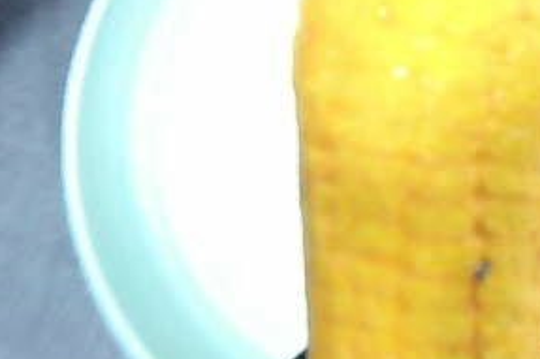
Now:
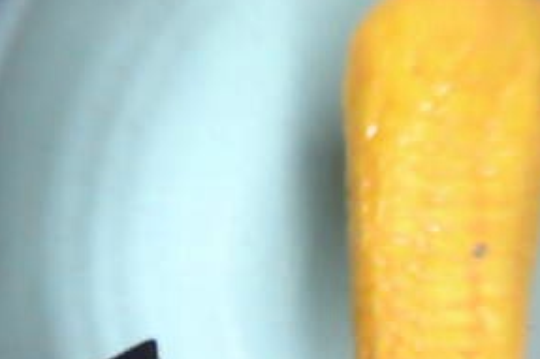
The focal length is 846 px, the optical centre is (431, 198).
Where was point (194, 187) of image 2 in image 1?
[224, 107]
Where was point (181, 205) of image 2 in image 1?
[215, 119]
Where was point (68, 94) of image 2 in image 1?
[139, 44]
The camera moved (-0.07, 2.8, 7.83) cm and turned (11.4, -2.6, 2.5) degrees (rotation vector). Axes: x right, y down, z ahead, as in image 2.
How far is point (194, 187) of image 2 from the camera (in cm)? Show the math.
In image 1: (224, 107)
Lens distortion: small
With the camera's turn undone = (224, 107) rotated by (-11.4, 2.6, -2.5) degrees = (264, 284)
Disparity in y = 284 - 187 = 97 px
Pixels from centre = 284 - 198 = 86 px
Depth = (focal length × move down - pixels from centre × move ahead) / disparity = (846 × 2.8 - 86 × 7.83) / 97 = (2368.8 - 673.38) / 97 = 1695.42 / 97 = 17.5 cm
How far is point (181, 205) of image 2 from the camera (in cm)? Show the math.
In image 1: (215, 119)
Lens distortion: small
With the camera's turn undone = (215, 119) rotated by (-11.4, 2.6, -2.5) degrees = (256, 296)
Disparity in y = 296 - 205 = 91 px
Pixels from centre = 296 - 198 = 98 px
Depth = (focal length × move down - pixels from centre × move ahead) / disparity = (846 × 2.8 - 98 × 7.83) / 91 = (2368.8 - 767.34) / 91 = 1601.46 / 91 = 17.6 cm
